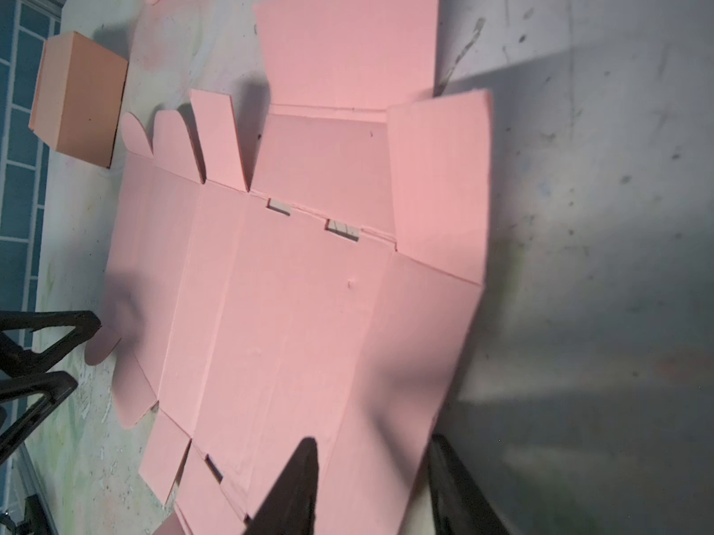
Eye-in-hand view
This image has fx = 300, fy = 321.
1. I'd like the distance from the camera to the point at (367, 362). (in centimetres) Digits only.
11.2
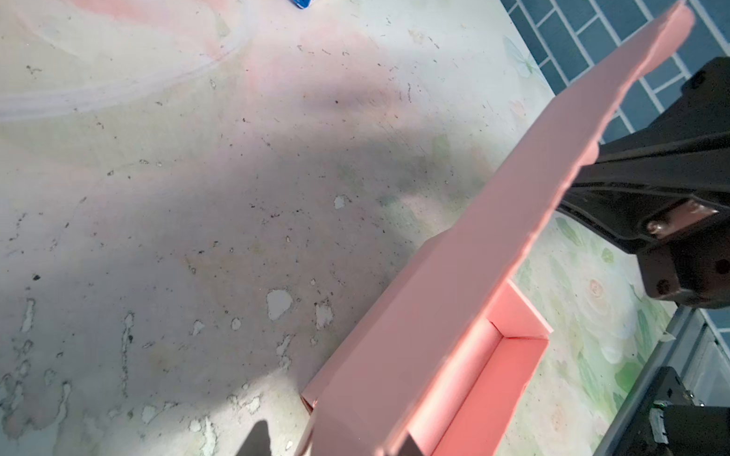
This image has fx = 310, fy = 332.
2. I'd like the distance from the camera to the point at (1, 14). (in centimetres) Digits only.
18.6
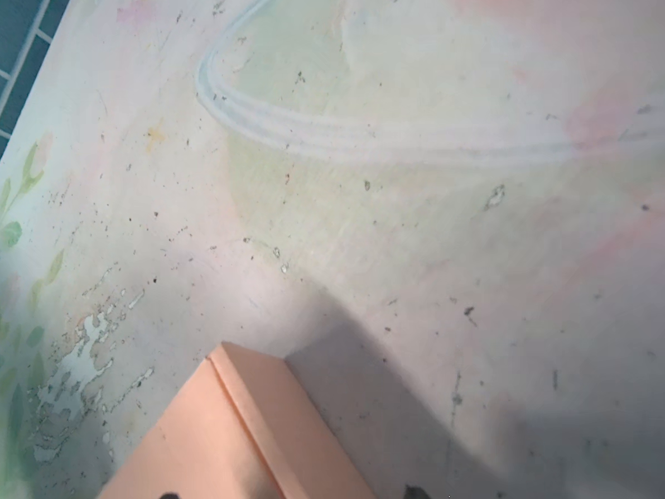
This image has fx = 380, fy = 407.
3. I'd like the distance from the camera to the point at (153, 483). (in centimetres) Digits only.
11.5
